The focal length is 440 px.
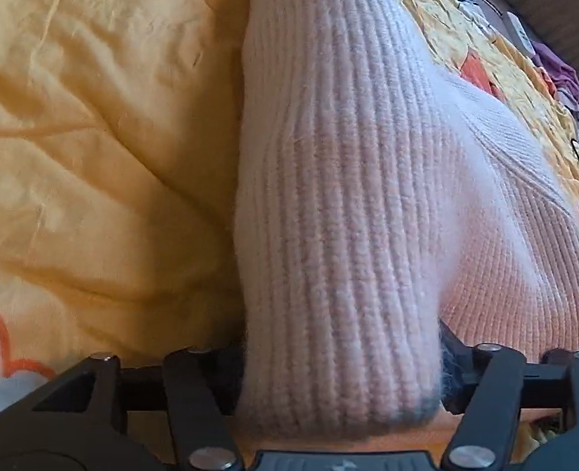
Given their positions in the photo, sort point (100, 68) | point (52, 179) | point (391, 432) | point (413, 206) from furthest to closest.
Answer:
point (100, 68) → point (52, 179) → point (413, 206) → point (391, 432)

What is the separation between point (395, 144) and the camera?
11.9 centimetres

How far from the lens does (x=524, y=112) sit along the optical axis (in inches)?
22.29

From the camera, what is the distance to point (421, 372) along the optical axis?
93mm

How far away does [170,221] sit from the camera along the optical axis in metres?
0.16

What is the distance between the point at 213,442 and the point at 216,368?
0.119 ft

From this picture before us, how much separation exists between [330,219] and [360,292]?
0.066 ft

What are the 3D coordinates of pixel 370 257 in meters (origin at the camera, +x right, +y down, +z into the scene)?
(0.019, 0.005, 0.105)

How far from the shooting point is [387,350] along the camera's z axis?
9.4cm

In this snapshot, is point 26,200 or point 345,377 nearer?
point 345,377

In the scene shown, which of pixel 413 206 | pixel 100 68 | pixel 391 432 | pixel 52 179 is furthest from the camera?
pixel 100 68

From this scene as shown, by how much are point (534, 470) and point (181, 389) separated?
6.7 cm

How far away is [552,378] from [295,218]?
0.07 meters

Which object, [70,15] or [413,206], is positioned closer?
[413,206]

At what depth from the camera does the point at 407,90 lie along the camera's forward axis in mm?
131

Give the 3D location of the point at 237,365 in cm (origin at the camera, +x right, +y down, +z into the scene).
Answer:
(-1.3, 3.2, 10.5)

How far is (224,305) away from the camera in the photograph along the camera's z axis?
0.15 meters

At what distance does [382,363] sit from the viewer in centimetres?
9.3

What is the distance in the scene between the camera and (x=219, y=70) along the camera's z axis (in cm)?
20.3

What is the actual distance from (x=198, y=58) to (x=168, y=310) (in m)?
0.12

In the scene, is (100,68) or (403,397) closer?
(403,397)

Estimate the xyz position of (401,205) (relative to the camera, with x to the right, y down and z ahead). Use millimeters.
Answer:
(29, -8, 112)
